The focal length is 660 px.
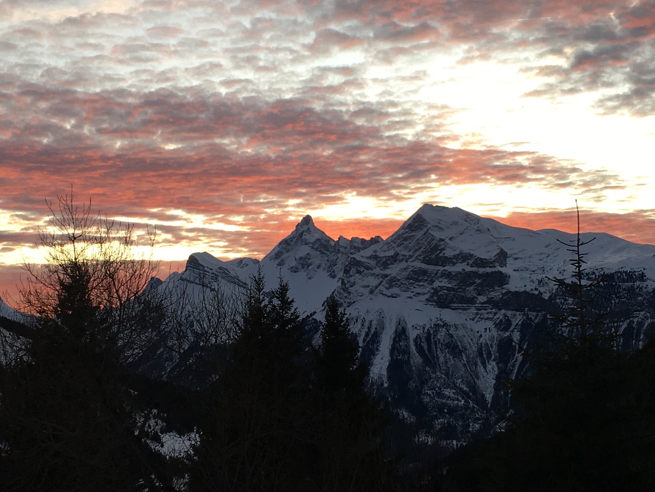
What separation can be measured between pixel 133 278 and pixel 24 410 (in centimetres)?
639

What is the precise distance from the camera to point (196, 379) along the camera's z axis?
30.9 meters

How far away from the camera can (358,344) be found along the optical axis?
35281 mm

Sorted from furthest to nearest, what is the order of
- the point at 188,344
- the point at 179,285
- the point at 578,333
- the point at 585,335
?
the point at 179,285 > the point at 188,344 > the point at 578,333 > the point at 585,335

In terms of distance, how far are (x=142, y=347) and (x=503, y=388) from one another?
13.8 m

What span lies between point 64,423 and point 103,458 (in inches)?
154

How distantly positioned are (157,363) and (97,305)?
399 cm

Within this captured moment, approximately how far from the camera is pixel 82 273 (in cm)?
2586

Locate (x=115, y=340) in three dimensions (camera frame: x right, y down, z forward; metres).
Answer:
(-7.96, 3.52, 24.80)

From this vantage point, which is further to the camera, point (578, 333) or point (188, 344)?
point (188, 344)

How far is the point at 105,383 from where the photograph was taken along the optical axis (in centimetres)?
2383

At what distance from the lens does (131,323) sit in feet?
85.1

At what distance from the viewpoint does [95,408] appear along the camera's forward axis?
925 inches

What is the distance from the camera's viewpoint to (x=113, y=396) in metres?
23.5

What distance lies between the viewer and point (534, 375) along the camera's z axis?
22141 mm

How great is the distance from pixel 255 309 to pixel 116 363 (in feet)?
31.2

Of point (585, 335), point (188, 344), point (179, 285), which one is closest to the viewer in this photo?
point (585, 335)

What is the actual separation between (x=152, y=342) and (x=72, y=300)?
3.56 metres

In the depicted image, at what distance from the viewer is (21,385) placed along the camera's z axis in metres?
28.0

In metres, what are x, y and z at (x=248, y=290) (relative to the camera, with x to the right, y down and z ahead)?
(-4.60, 2.59, 38.34)

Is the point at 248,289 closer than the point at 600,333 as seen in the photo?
No

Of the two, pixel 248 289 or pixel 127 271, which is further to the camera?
pixel 248 289

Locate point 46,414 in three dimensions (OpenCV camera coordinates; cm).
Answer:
(-1068, 638, 2512)
